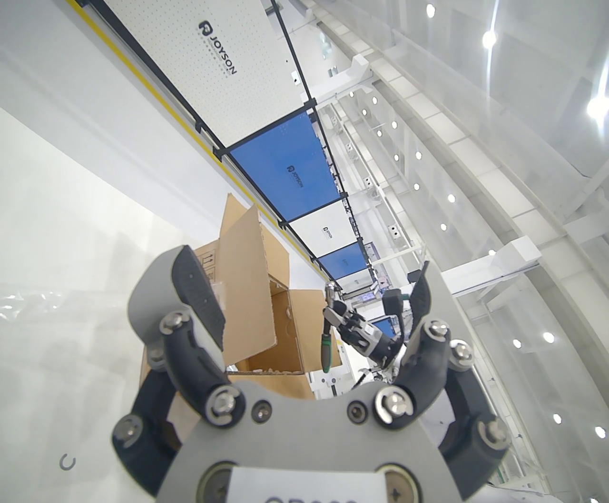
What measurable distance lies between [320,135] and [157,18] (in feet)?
5.420

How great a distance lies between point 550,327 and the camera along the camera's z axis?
468.2 cm

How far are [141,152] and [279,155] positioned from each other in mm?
1474

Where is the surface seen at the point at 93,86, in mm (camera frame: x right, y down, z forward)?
(-1281, -969, 1223)

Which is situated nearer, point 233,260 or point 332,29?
point 233,260

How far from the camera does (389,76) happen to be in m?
6.127

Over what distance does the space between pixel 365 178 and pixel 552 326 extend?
236.56 inches

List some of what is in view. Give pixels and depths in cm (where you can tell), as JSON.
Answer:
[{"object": "box", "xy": [266, 296], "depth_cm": 29.8}, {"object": "held wrench", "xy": [325, 347]}]

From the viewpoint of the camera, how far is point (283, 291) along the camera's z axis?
67.4cm

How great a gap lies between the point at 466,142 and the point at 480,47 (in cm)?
192.5

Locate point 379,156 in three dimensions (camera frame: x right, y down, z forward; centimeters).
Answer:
(233.2, -318.9, 758.2)

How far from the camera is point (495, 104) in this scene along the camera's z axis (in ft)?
13.863

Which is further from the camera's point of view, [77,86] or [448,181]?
[448,181]

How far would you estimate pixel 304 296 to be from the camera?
0.697 meters

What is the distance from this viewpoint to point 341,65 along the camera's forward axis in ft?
22.665

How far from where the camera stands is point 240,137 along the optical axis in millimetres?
2341

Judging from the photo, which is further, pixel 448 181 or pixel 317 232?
pixel 448 181

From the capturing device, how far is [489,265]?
488.2 cm
